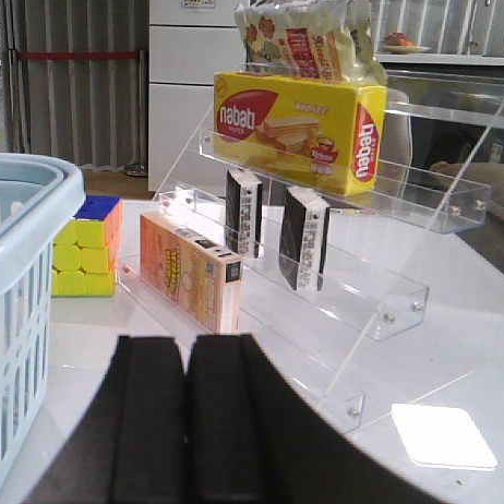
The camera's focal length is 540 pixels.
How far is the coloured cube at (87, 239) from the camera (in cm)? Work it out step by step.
True size ≈ 11.2 cm
Endpoints: (86, 294), (88, 195)
Size in the image = √((88 − 86)² + (294 − 195)²) = 99 px
Depth = focal length × true size ÷ size in the image = 540 × 11.2 ÷ 99 = 61.1 cm
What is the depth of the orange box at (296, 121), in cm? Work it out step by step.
True size ≈ 9.2 cm
Endpoints: (291, 179), (301, 78)
Size in the image = √((301 − 291)² + (179 − 78)²) = 101 px
Depth = focal length × true size ÷ size in the image = 540 × 9.2 ÷ 101 = 49.2 cm
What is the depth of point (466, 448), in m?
0.39
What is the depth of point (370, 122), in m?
0.45
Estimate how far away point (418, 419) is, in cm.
41.4
